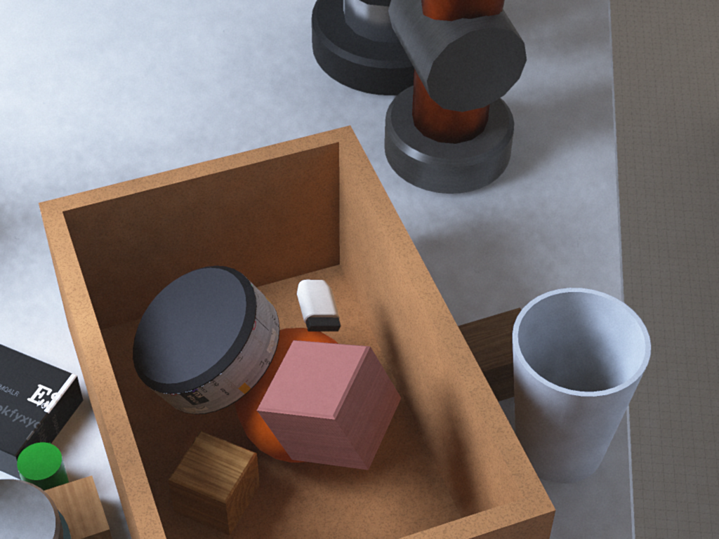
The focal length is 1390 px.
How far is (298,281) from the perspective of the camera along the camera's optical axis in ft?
3.123

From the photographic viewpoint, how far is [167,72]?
3.597 ft

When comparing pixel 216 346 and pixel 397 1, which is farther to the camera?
pixel 397 1

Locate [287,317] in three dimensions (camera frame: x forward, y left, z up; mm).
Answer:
(931, 48, -32)

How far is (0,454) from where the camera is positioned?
83.5 cm

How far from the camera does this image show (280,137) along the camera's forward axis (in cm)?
104.9

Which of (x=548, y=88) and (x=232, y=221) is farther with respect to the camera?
(x=548, y=88)

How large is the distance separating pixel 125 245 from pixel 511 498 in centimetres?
30.2

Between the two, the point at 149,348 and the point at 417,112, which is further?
the point at 417,112

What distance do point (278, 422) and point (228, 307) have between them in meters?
0.084

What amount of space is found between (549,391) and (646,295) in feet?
3.391

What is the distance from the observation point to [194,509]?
0.817 metres

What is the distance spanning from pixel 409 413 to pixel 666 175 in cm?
112.4

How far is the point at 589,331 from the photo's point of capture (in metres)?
0.830

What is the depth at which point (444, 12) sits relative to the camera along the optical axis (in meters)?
0.913

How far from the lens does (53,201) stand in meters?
0.838

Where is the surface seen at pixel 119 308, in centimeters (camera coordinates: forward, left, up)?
(91.4, 15.8, -2.6)

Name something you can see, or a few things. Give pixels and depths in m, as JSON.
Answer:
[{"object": "block", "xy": [330, 403], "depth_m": 0.728}, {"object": "cup", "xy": [576, 359], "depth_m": 0.849}]
